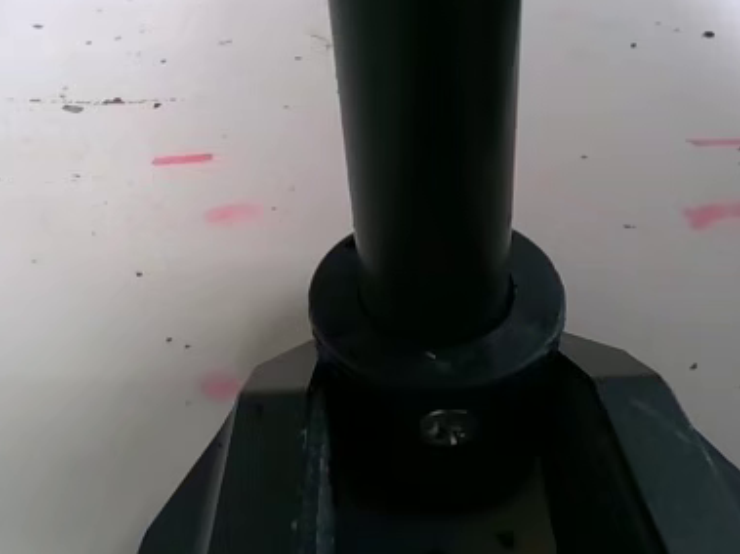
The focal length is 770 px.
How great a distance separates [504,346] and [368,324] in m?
0.014

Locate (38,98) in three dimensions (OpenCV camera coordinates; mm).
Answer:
(-69, -37, 160)

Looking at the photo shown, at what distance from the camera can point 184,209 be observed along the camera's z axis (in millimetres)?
134

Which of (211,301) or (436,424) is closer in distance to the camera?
(436,424)

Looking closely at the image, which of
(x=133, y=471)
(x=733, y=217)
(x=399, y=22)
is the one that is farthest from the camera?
(x=733, y=217)

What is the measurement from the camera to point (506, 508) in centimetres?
9.3

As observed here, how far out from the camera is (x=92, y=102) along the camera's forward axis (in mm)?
158

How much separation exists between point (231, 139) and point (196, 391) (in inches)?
2.31

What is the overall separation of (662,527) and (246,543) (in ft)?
0.108

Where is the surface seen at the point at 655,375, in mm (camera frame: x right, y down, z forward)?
(28, 10, 76)

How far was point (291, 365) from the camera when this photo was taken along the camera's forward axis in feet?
0.272

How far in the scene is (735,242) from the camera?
4.99 inches

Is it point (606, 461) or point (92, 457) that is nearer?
point (606, 461)

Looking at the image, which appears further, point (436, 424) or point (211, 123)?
point (211, 123)

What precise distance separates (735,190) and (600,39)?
0.185 feet

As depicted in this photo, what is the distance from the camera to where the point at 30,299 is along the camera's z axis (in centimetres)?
11.9

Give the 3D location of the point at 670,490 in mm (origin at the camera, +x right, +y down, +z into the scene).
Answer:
(25, 18, 63)

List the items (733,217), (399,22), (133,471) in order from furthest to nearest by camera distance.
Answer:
(733,217), (133,471), (399,22)

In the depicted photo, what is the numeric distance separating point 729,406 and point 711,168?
2.20 inches

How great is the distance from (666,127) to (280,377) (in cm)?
10.5

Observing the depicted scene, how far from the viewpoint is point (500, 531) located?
3.61 inches

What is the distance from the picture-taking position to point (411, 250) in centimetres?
7.3

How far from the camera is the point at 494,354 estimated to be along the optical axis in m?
0.077
